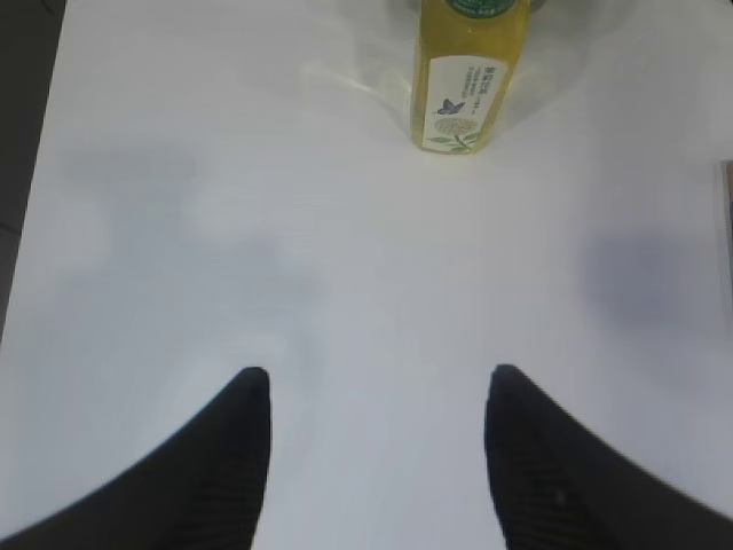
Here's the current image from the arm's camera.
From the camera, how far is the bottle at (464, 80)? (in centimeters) 33.4 centimeters.
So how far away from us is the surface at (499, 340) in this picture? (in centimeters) 39.6 centimeters.
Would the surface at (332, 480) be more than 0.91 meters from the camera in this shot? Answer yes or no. No.
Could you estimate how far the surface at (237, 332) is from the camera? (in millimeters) 406 millimeters.
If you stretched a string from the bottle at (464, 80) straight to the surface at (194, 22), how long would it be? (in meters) 0.260 meters.
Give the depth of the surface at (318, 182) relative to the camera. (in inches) 17.0 inches.
